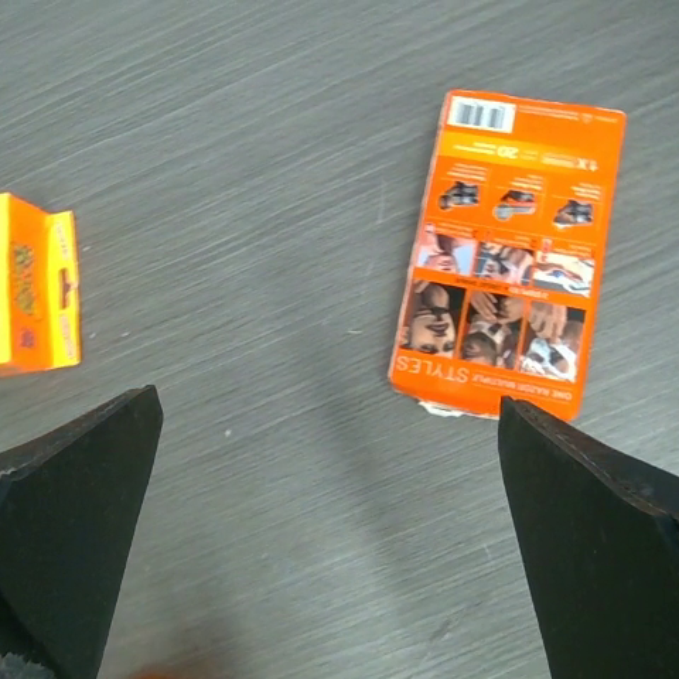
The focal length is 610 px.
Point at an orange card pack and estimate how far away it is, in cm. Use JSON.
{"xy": [502, 289], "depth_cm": 33.2}
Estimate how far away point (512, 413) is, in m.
0.140
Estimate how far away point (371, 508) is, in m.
0.347
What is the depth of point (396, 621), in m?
0.335
